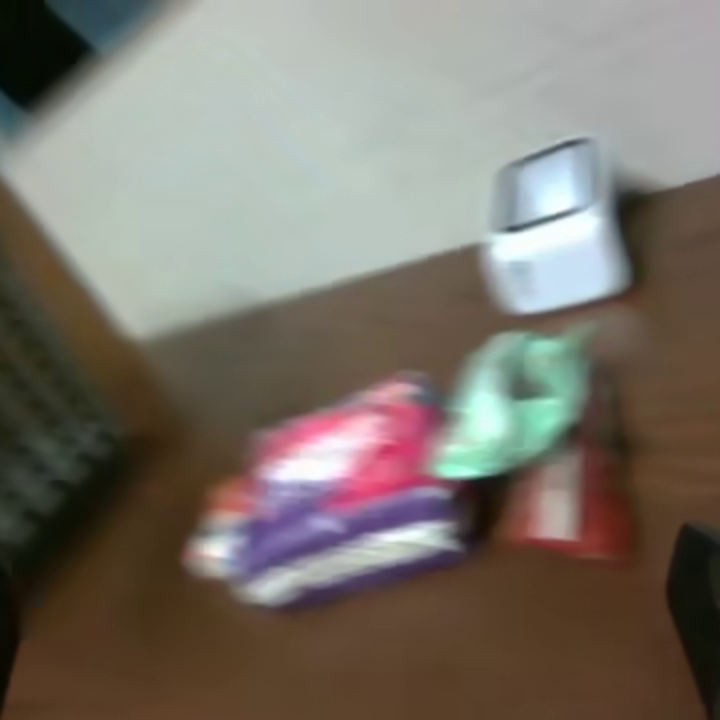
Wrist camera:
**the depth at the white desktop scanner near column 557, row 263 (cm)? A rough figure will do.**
47

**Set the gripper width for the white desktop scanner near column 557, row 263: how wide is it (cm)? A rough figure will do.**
9

